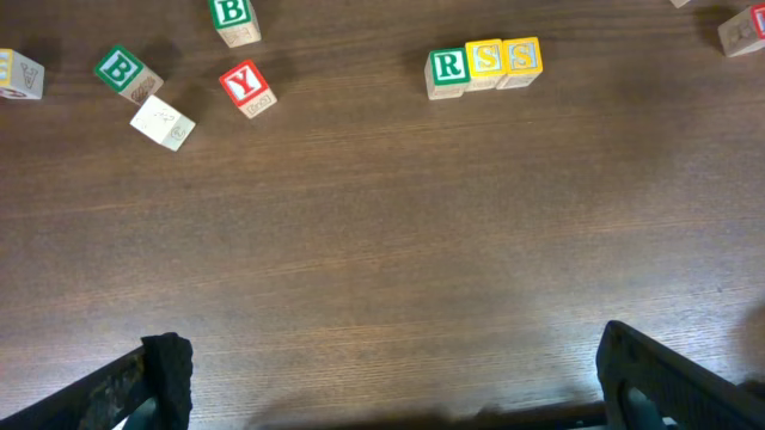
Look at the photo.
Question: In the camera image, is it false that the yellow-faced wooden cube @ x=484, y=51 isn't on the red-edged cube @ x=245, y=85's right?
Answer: yes

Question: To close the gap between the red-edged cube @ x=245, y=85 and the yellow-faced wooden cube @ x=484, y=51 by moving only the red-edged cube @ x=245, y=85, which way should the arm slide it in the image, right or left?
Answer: right

